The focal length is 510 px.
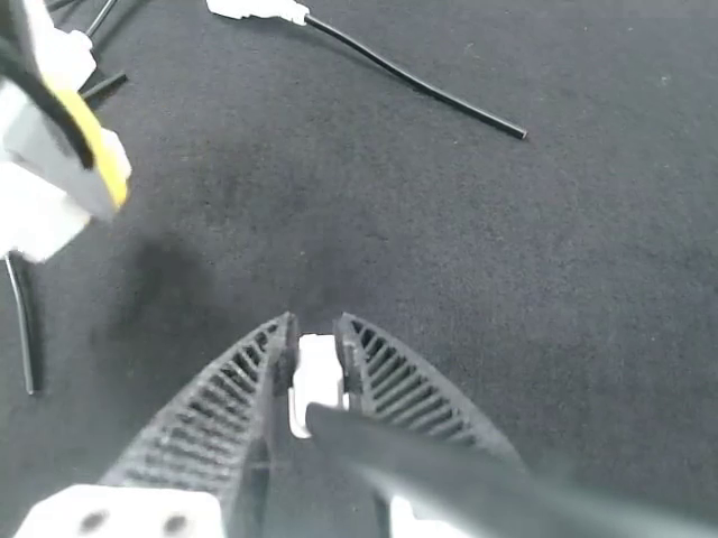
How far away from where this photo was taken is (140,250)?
22.5 centimetres

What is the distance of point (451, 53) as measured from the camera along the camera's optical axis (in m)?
0.270

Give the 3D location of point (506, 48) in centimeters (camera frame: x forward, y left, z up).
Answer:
(27.0, -8.1, 11.3)

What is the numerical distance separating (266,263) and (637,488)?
0.167m

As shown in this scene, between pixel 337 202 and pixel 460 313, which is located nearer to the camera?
pixel 460 313

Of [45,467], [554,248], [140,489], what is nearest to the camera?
[140,489]

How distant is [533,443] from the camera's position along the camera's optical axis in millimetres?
193

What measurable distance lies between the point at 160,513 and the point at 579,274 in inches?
7.70

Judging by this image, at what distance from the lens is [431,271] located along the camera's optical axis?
221mm

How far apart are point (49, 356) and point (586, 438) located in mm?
213

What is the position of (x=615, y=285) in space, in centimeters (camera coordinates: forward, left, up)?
(21.7, -11.1, -1.0)

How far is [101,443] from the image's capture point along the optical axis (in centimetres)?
19.4

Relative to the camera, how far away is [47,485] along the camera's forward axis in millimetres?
188

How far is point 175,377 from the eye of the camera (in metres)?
0.203

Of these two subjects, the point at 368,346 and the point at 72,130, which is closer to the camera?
the point at 368,346

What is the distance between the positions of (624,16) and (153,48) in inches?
10.06

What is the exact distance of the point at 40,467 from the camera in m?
0.190

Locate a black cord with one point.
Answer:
(471, 475)

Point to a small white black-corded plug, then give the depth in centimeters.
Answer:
[316,382], 11.4 centimeters
